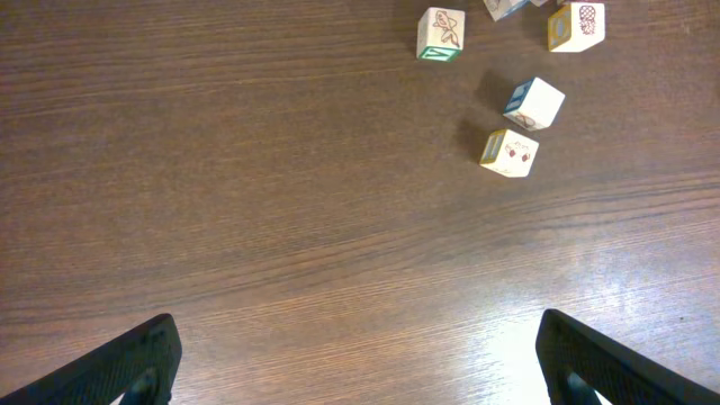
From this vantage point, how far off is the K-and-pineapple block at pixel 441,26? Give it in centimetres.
Roughly 28.4 cm from the viewpoint.
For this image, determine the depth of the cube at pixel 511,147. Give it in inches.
That's 11.6 in.
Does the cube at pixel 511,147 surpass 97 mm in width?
no
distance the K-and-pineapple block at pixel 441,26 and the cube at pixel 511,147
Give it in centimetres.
It's about 11.1 cm.
